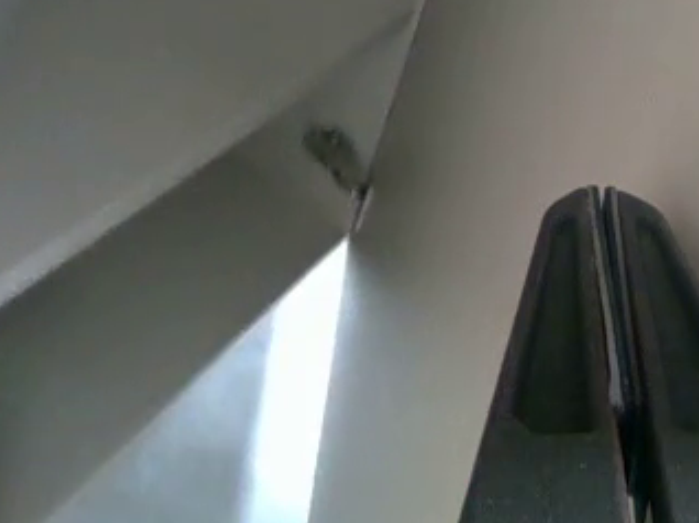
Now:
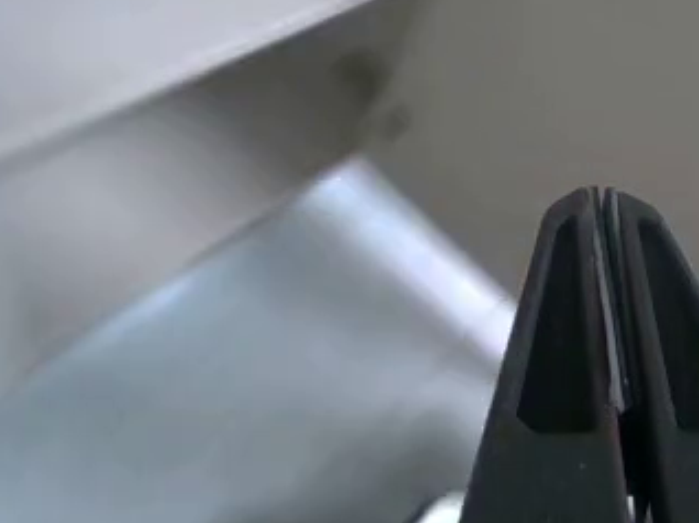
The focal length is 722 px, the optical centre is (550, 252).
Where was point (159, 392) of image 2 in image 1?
out of view
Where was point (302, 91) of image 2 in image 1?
[274, 176]
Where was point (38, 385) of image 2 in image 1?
out of view
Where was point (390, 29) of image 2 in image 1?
[372, 90]
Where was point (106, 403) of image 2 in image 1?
out of view
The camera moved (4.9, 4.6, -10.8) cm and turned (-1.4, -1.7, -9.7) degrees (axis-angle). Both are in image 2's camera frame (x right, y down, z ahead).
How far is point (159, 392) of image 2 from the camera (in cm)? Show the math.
In image 1: out of view, so can't triangulate
Depth by eye ~ 70.1 cm
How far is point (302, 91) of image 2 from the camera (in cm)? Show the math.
In image 1: (274, 176)
Lens distortion: small
Corrected for the turn = (274, 176) rotated by (1.4, 1.7, 9.7) degrees = (315, 116)
Disparity in y = 116 - 91 = 25 px
Pixels from centre = 116 - 252 = -136 px
Depth = (focal length * move down - pixels from centre * move ahead) / disparity = (722 * 4.6 - (-136) * (-10.8)) / 25 = (3321.2 - 1468.8) / 25 = 1852.4 / 25 = 74.1 cm
